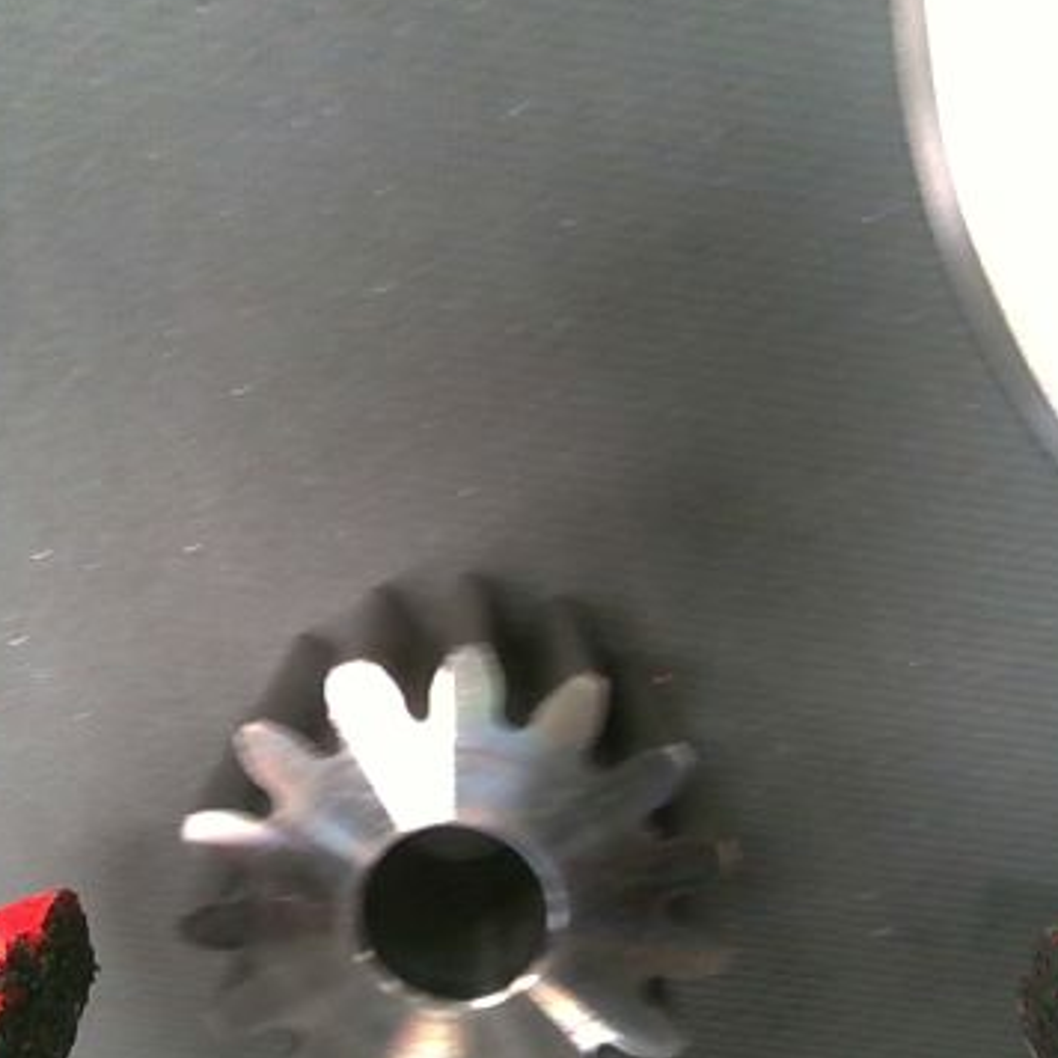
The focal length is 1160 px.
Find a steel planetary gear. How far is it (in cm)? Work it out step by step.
Position in the image: (509, 946)
Endpoints: (247, 930), (717, 858)
Size in pixels = √((717 - 247)² + (930 - 858)²) = 475 px
Physical size ≈ 3.8 cm
Distance from the camera = focal length × physical size / size in pixels = 1160 × 3.8 / 475 = 9.3 cm
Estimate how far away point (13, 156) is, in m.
0.091
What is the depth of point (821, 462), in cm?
9.8
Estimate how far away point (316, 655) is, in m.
0.102
